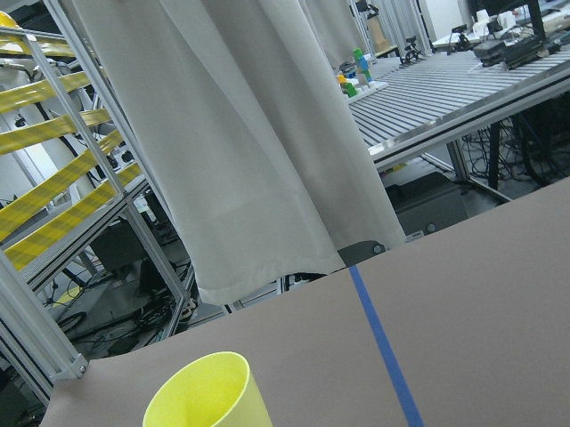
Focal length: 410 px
(1) Quick one: depth of the spot at pixel (227, 271)? I need it in centimeters.
Solution: 113.0 cm
(2) Determine whether the spot at pixel (453, 73) is positioned at a distance of less than 61 cm from the camera.
Solution: no
(3) How far from the spot at pixel (157, 177) is the spot at pixel (227, 271)? I need it in centimeters.
Solution: 31.3 cm
(4) What's the camera depth reading for the spot at pixel (181, 29)? I need it in centimeters.
Solution: 88.5 cm
(5) Report the depth value at the spot at pixel (397, 268). I need it in centimeters.
Solution: 47.6 cm
